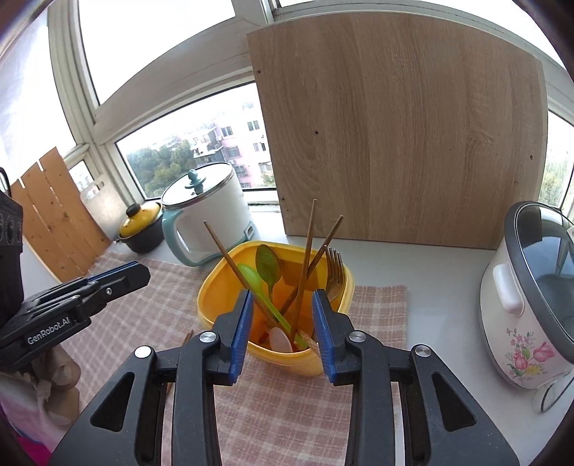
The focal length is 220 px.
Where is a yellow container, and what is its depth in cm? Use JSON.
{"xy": [220, 288], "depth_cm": 23.8}
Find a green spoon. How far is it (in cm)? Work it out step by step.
Location: (268, 264)
Edge pixels: (259, 276), (281, 267)
Size in the image = sqrt((281 - 259)^2 + (276 - 267)^2) = 24 px
Actual size: about 2.9 cm
Depth = focal length * actual size / size in the image = 220 * 2.9 / 24 = 26.6 cm
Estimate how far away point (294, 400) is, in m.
0.228
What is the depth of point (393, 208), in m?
0.350
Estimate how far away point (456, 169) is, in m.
0.263
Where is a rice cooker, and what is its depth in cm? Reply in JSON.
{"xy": [208, 193], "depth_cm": 37.5}
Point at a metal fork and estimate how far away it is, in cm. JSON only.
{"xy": [335, 274], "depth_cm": 21.0}
